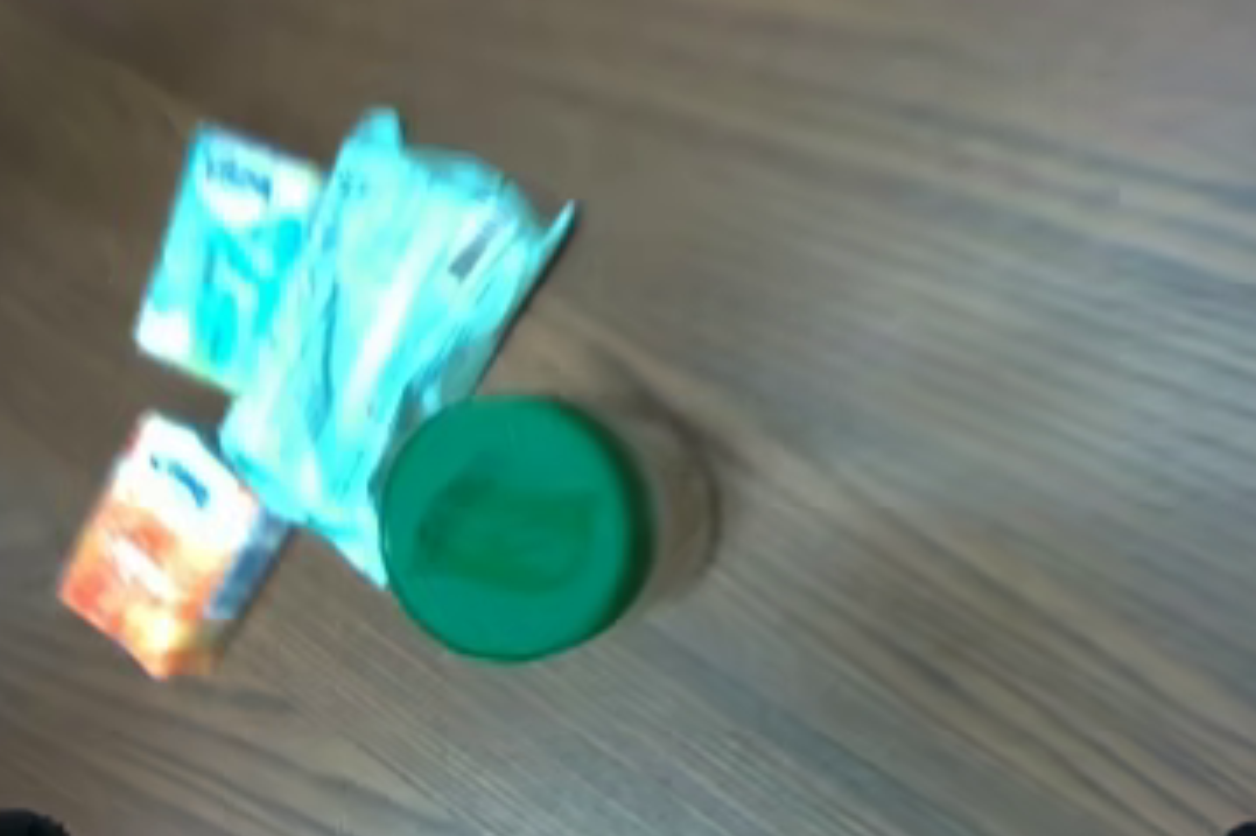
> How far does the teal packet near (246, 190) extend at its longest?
Approximately 7.6cm
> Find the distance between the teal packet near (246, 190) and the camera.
Approximately 35.5cm
